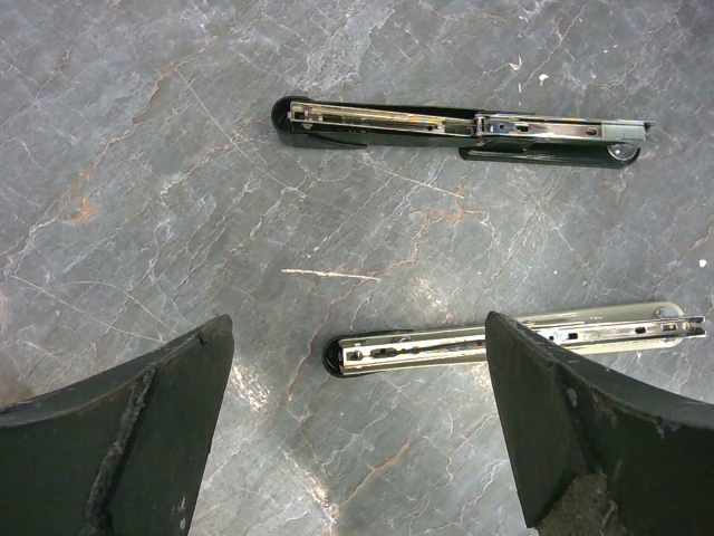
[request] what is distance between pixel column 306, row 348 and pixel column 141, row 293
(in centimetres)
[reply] 11.4 cm
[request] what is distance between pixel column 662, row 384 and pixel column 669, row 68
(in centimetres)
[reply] 26.5 cm
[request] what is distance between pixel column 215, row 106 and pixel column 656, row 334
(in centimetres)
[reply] 35.5 cm
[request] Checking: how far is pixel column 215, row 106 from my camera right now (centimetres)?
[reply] 30.2 cm
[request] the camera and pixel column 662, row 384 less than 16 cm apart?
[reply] no
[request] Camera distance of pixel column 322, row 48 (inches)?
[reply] 12.5 in
